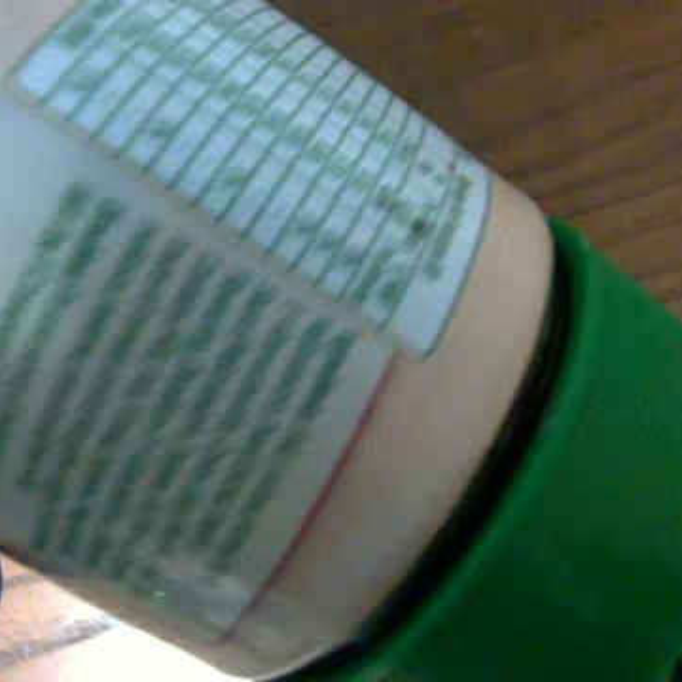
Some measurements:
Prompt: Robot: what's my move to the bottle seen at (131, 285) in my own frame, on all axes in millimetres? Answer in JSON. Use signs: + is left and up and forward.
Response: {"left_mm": 14, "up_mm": 53, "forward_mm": -21}

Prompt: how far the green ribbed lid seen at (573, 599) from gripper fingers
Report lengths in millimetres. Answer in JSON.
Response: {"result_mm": 46}

